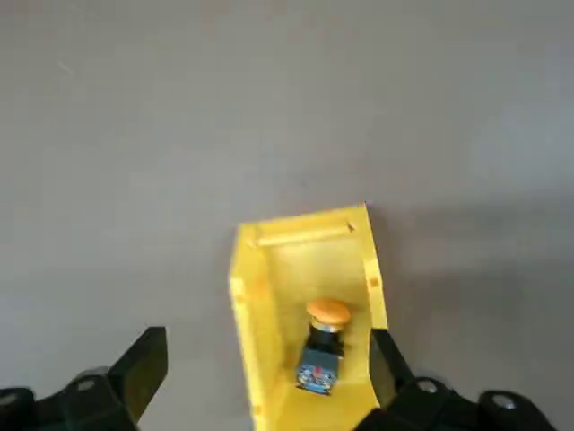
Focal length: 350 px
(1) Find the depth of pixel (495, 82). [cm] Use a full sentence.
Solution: Seen from the camera, pixel (495, 82) lies at a depth of 29.9 centimetres.
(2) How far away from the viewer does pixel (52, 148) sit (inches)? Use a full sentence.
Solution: Looking through the camera, pixel (52, 148) is about 14.8 inches away.
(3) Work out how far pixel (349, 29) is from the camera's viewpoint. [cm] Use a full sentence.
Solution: The depth of pixel (349, 29) is 31.7 centimetres.
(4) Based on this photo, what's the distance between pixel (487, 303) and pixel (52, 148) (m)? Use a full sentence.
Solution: As the crow flies, pixel (487, 303) to pixel (52, 148) is 0.466 metres.
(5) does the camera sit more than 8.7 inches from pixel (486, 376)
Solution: yes
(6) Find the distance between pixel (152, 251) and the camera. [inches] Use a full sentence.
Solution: Pixel (152, 251) sits 14.3 inches from the camera.
